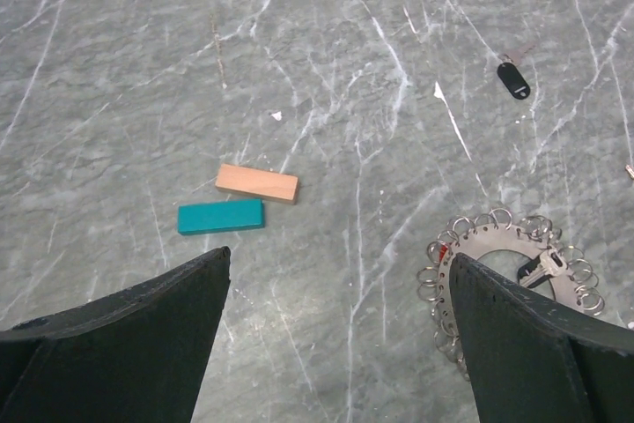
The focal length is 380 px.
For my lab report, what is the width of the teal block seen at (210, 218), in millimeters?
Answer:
Around 27 mm across.
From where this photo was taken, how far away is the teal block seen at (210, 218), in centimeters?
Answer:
Around 34.7 cm.
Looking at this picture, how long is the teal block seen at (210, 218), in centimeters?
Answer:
Probably 7.8 cm.
